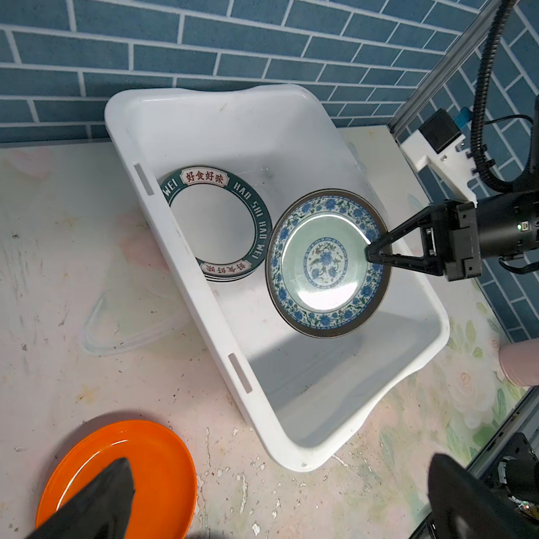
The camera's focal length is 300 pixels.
> What's the remaining forward stroke to the small teal patterned plate at <324, 285>? Roughly is fine.
That'd be 24 cm.
> Should the jaws be shifted right to match up with the small teal patterned plate at <324, 285>? (yes/no)
Yes
